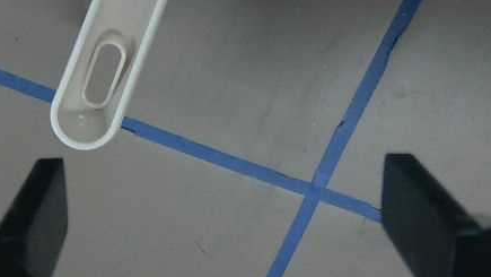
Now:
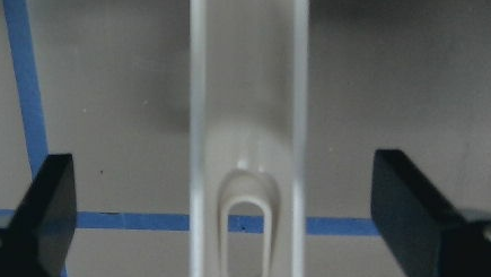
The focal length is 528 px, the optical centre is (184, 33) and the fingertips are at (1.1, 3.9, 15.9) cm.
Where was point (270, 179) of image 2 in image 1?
[132, 40]
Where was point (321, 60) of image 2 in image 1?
[195, 13]
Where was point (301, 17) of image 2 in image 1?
out of view
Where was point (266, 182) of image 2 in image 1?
[129, 42]
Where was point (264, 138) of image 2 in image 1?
[137, 16]
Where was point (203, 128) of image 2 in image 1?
out of view
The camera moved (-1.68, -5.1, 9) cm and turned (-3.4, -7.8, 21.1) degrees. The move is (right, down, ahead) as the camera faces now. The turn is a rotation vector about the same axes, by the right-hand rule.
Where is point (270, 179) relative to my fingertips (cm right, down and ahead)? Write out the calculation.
In image 1: (132, 40)
Lens distortion: small
With the camera's turn undone = (132, 40) rotated by (3.4, 7.8, -21.1) degrees = (203, 14)
Shift in y = 14 - 179 = -165 px
Pixels from centre = 14 - 33 = -19 px
Depth = (focal length · move down - pixels from centre · move ahead) / shift = (528 · (-5.1) - (-19) · 9) / (-165) = (-2692.8 - (-171)) / (-165) = -2521.8 / (-165) = 15.3 cm
Right of the camera = (x - centre x) · depth / focal length = (270 - 184) · 15.3 / 528 = 2.5 cm
Down from the camera = (y - centre y) · depth / focal length = (179 - 33) · 15.3 / 528 = 4.2 cm
From the fingertips = (right, down, depth) - fingertips = (2.5, 4.2, 15.3) - (1.1, 3.9, 15.9) = (1.4, 0.3, -0.6) cm
Between the fingers? yes
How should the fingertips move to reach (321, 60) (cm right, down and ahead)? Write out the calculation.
In image 1: (195, 13)
Lens distortion: small
With the camera's turn undone = (195, 13) rotated by (3.4, 7.8, -21.1) degrees = (252, -34)
Shift in y = -34 - 60 = -94 px
Pixels from centre = -34 - 33 = -67 px
Depth = (focal length · move down - pixels from centre · move ahead) / shift = (528 · (-5.1) - (-67) · 9) / (-94) = (-2692.8 - (-603)) / (-94) = -2089.8 / (-94) = 22.2 cm
Right of the camera = (x - centre x) · depth / focal length = (321 - 184) · 22.2 / 528 = 5.8 cm
Down from the camera = (y - centre y) · depth / focal length = (60 - 33) · 22.2 / 528 = 1.1 cm
From the fingertips = (right, down, depth) - fingertips = (5.8, 1.1, 22.2) - (1.1, 3.9, 15.9) = (4.7, -2.8, 6.3) cm
Between the fingers? no
